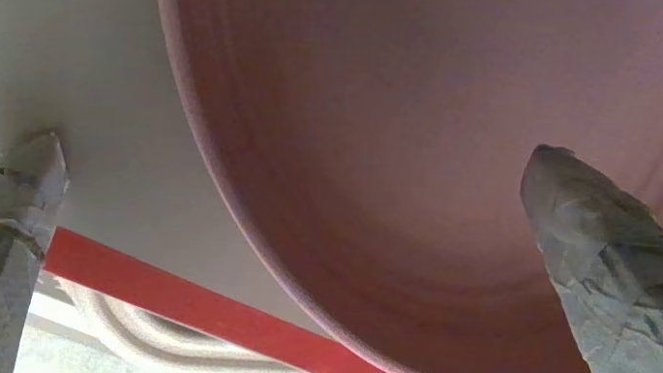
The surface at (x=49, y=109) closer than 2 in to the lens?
No

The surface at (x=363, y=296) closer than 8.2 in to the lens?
Yes

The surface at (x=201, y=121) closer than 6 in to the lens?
Yes

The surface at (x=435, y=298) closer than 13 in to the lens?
Yes

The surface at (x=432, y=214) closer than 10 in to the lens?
Yes

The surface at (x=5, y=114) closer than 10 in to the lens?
Yes

